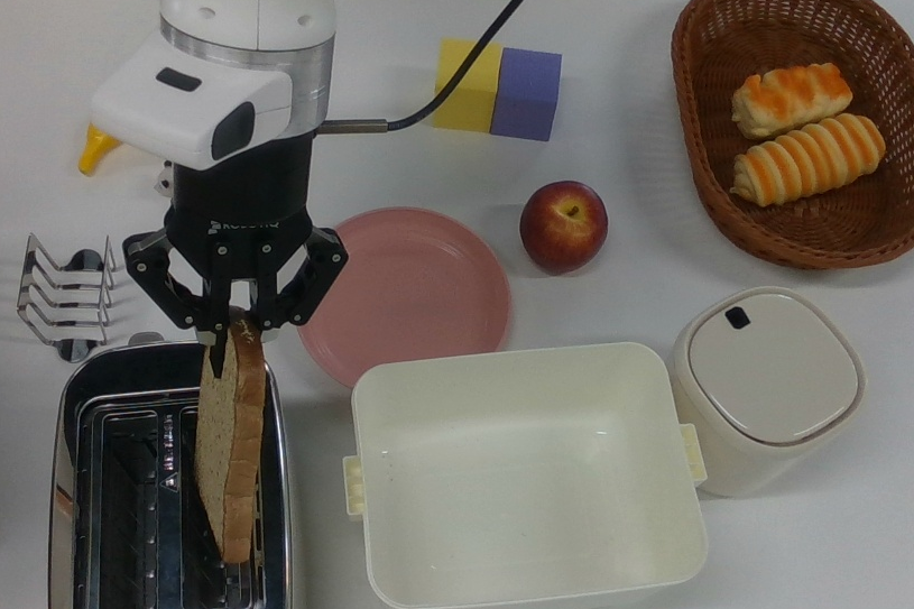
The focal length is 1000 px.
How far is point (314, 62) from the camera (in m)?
0.494
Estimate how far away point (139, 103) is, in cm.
45.9
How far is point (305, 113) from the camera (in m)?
0.508
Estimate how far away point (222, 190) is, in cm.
52.5
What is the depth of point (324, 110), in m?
0.526
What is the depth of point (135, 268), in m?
0.561
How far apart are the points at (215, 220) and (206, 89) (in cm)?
8.9
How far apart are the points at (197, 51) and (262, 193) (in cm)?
8.3
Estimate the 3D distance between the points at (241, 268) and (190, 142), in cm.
14.0
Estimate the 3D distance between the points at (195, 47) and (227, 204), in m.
0.085
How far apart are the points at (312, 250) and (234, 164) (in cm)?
9.7
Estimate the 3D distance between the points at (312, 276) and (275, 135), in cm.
10.7
